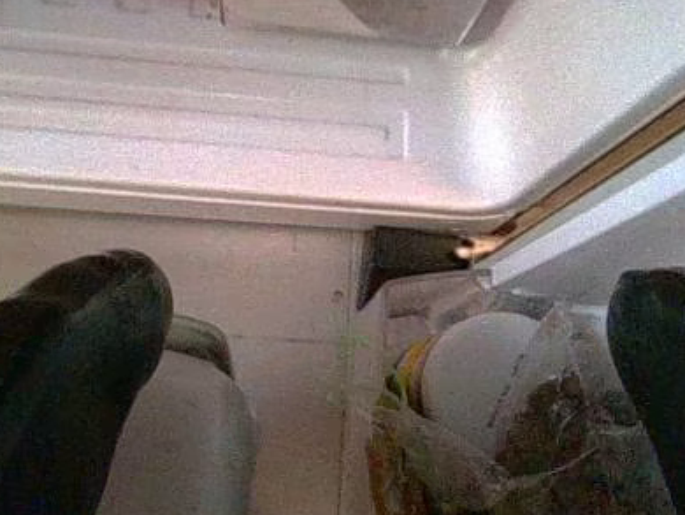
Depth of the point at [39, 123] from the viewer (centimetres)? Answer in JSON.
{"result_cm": 45.9}
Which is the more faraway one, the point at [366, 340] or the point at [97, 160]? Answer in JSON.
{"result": "point at [366, 340]"}
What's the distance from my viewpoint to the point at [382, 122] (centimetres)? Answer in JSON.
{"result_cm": 48.8}
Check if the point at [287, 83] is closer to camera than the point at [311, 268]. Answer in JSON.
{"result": true}
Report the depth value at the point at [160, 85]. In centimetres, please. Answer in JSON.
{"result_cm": 45.8}
